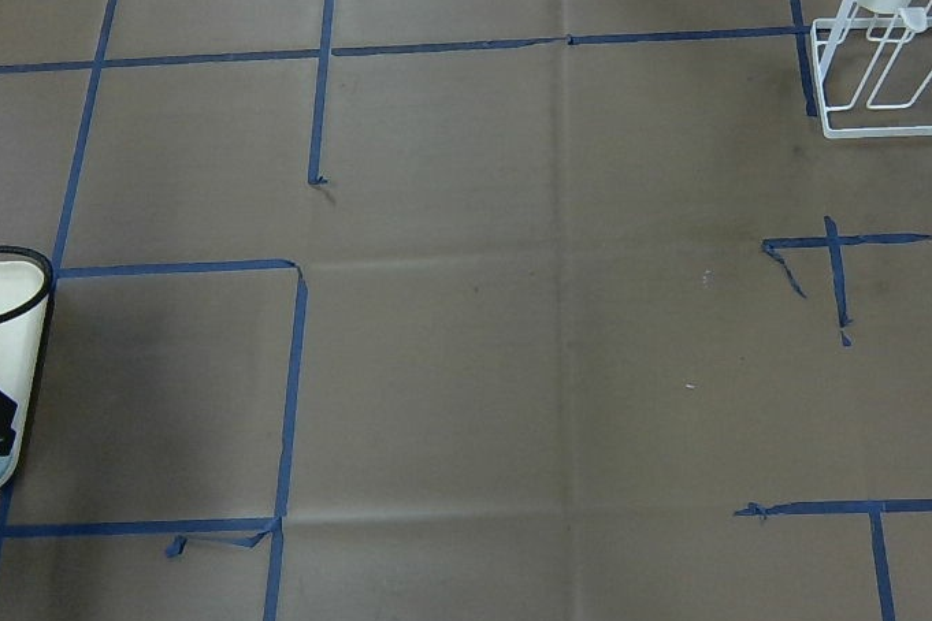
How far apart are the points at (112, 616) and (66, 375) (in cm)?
22.2
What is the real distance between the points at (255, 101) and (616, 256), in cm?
40.5
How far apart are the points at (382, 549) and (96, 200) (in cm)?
45.4
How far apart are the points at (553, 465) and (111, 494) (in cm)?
37.5
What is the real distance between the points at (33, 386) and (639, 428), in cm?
54.1
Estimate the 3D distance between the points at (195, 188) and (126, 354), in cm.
17.6
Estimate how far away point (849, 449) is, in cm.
79.5
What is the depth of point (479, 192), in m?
0.91
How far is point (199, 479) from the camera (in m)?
0.82
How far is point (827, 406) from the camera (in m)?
0.81
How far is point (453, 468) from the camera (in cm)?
80.5
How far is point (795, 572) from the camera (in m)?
0.76
